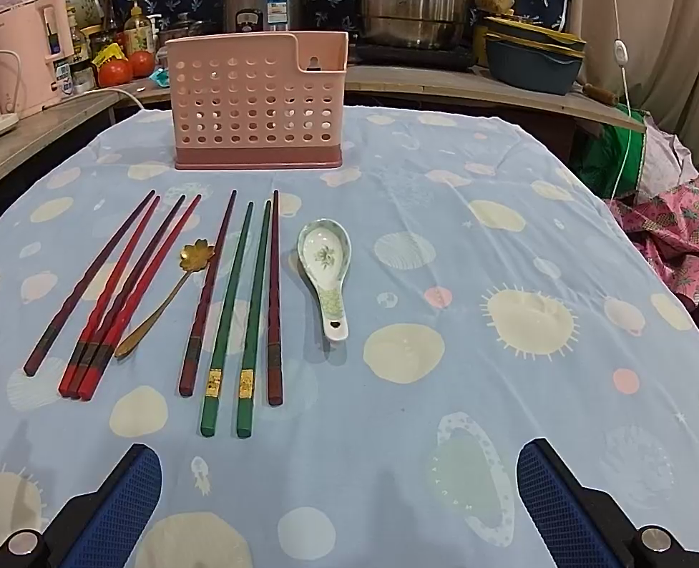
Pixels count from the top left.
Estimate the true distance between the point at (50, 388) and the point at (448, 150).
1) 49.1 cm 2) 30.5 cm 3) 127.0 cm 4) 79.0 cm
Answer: 1
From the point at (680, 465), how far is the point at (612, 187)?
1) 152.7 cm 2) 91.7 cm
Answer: 2
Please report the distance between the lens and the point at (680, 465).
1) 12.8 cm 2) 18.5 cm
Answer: 2
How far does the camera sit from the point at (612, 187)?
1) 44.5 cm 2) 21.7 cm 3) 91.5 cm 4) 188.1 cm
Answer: 3
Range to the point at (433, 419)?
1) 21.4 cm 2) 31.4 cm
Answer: 1
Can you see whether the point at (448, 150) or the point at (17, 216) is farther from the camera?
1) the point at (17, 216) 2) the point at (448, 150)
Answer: 2
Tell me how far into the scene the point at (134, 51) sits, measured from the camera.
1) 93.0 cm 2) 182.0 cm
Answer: 1
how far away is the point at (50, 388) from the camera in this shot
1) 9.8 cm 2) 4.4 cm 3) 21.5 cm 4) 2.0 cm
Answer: 3
